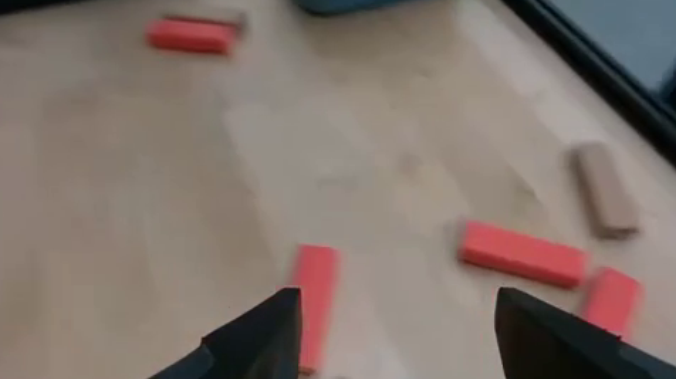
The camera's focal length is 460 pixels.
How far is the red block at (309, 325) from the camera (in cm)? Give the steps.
Real size ≈ 7.7 cm
Edge pixels: (304, 375), (318, 245)
Size in the image = √((318 - 304)² + (375 - 245)²) = 131 px
Depth = focal length × real size / size in the image = 460 × 7.7 / 131 = 27.0 cm
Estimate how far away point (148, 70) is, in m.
0.401
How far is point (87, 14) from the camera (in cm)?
44.9
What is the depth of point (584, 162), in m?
0.326
